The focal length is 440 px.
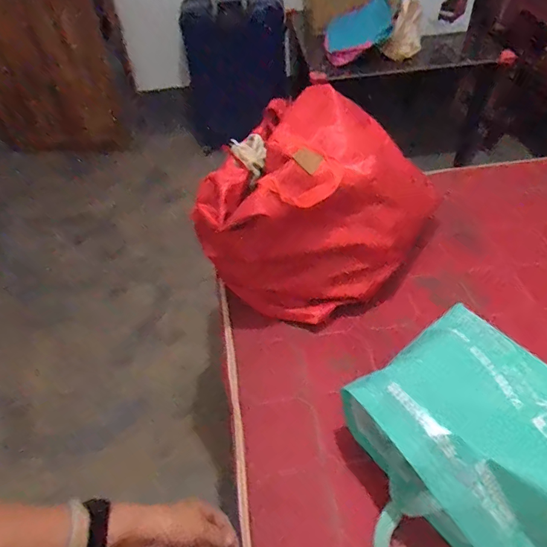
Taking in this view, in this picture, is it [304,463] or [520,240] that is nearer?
[304,463]

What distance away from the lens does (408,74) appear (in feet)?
6.436

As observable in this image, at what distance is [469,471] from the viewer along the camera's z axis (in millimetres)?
537

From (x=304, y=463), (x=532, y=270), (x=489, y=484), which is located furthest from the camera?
(x=532, y=270)

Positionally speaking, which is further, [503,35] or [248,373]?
[503,35]

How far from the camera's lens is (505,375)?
637 millimetres

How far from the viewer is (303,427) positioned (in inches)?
29.98

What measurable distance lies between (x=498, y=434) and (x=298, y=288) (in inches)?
17.14

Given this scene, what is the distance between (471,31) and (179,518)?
94.66 inches

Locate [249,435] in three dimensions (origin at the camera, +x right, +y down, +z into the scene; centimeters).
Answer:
(-4.2, 28.4, 76.8)

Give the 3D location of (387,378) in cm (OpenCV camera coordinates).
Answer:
(16.3, 15.1, 62.8)

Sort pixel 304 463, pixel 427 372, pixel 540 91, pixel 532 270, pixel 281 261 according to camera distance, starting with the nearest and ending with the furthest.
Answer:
pixel 427 372 < pixel 304 463 < pixel 281 261 < pixel 532 270 < pixel 540 91

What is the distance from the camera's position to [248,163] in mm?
859

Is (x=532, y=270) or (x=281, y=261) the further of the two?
(x=532, y=270)

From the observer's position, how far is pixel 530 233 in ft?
3.461

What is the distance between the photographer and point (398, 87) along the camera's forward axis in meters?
1.980

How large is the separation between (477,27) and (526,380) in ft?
6.877

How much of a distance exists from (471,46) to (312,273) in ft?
6.315

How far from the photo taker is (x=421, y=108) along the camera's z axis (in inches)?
81.57

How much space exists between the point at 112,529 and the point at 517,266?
3.064 ft

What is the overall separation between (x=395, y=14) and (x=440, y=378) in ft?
6.011

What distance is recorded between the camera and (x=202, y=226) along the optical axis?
844 mm

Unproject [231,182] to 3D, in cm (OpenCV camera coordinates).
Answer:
(-7.7, -16.7, 80.8)
